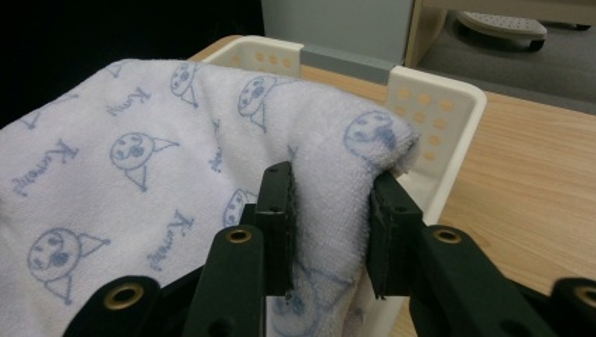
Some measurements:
**Question:** What's the camera depth reading for the towel at pixel (333, 177), in cm?
**Answer:** 8.9

**Question:** Depth to the spot at pixel (307, 141), please. (in cm)
**Answer:** 9.7

**Question:** Tell me the distance between the spot at pixel (307, 141) and the towel at pixel (333, 177). (in cm)
**Answer:** 1.6

**Question:** Please report the distance between the lens and the spot at pixel (540, 312). (in cm)
**Answer:** 6.0

**Question:** the camera and the spot at pixel (189, 170) more than 7 cm apart? True or false?
**Answer:** true

**Question:** Which sits closer to the camera, the spot at pixel (219, 216) or the spot at pixel (465, 69), in this frame?
**Answer:** spot at pixel (219, 216)

